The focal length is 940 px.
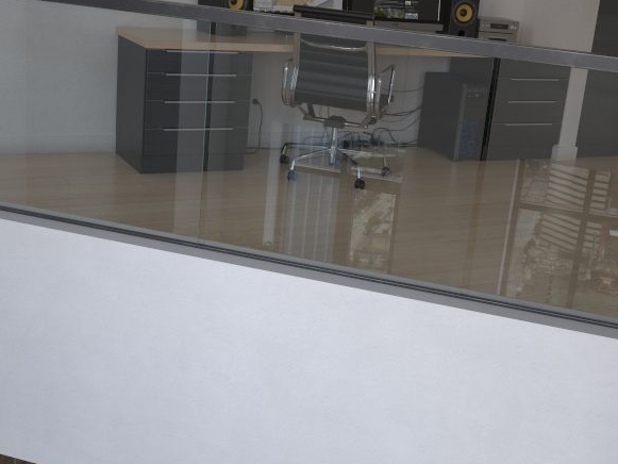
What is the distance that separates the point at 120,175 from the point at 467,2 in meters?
3.45

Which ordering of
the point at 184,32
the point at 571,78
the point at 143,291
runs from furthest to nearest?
the point at 143,291 → the point at 184,32 → the point at 571,78

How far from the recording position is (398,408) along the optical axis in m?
3.41

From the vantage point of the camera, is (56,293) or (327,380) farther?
(56,293)

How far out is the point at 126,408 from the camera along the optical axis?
12.4 ft

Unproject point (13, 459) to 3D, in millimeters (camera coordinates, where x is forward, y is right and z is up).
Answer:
(6429, -1991, -1529)

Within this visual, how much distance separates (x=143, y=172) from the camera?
3594mm

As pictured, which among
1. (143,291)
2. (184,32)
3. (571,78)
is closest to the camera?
(571,78)

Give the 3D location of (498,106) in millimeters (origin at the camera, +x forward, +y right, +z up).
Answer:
(3109, 628, 415)

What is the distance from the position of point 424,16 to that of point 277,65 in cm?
319

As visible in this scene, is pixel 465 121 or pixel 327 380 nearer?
pixel 465 121

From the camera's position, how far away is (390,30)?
10.3ft

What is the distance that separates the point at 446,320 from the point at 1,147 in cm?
188

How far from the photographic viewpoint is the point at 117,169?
363 centimetres

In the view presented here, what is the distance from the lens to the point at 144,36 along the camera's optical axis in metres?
3.44

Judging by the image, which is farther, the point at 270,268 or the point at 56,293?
the point at 56,293

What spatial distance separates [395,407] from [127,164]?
1.36m

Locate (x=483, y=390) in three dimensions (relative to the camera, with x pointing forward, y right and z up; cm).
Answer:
(328, 61, -55)

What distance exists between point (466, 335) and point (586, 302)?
0.42 meters

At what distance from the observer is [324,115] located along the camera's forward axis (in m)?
3.31

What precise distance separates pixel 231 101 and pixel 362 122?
19.4 inches

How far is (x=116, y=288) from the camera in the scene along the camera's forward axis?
3.65 meters

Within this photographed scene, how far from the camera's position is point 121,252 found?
3.60 m
